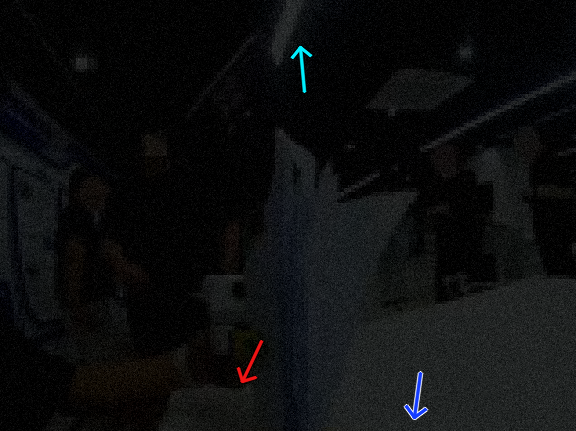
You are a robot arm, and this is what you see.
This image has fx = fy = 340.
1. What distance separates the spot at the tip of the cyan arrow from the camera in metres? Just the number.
2.96
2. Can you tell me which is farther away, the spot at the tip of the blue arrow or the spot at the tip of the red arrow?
spot at the tip of the red arrow
